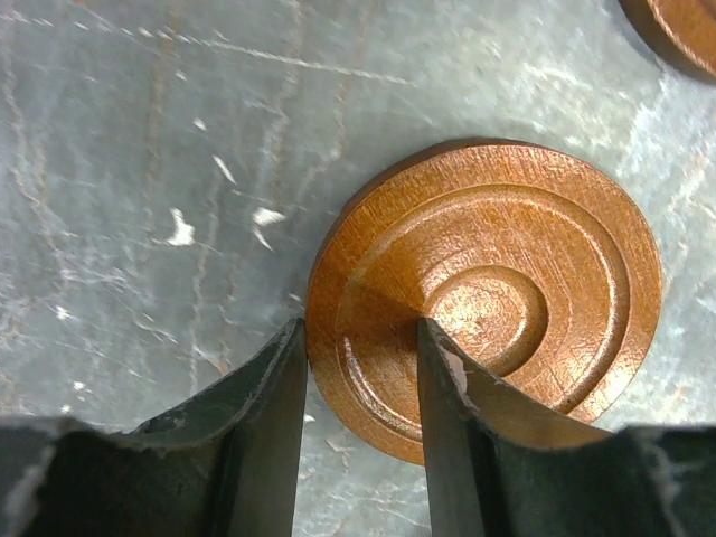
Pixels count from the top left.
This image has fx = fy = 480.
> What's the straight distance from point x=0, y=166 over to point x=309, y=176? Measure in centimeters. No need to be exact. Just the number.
8
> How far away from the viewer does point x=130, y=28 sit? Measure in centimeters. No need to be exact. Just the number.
12
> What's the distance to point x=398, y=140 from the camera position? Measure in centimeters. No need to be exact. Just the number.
13
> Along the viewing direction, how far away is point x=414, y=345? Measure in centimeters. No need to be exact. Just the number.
15
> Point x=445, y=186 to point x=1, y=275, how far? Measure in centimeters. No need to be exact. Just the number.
13
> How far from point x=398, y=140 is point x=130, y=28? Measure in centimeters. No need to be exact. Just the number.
7
